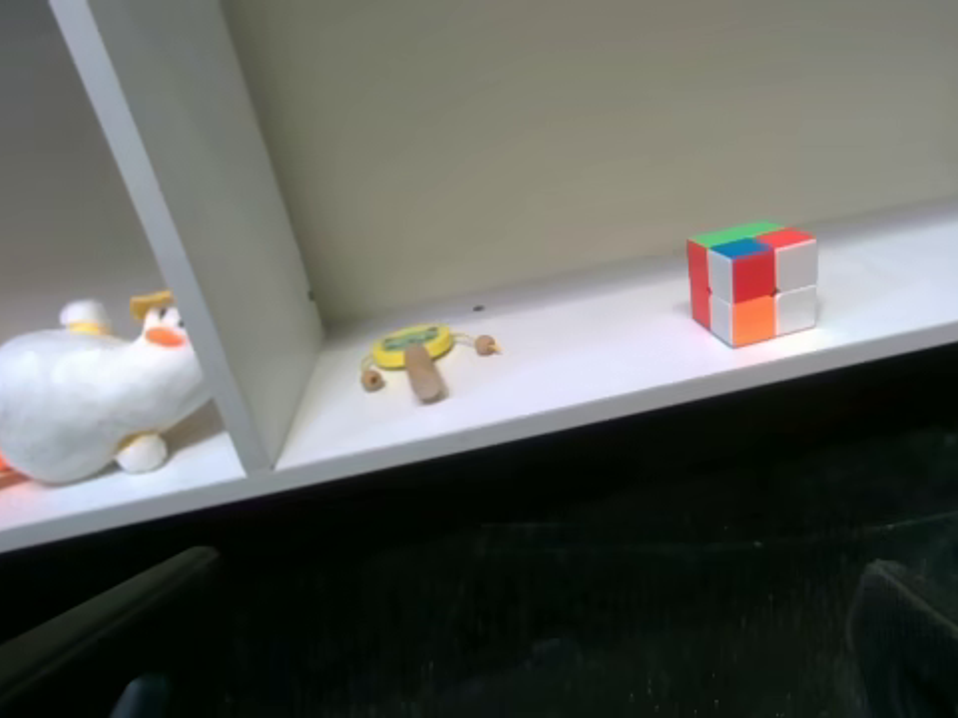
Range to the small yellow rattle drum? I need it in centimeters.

39.7cm

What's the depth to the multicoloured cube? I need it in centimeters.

32.6cm

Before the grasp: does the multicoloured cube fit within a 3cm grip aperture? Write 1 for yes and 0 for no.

0

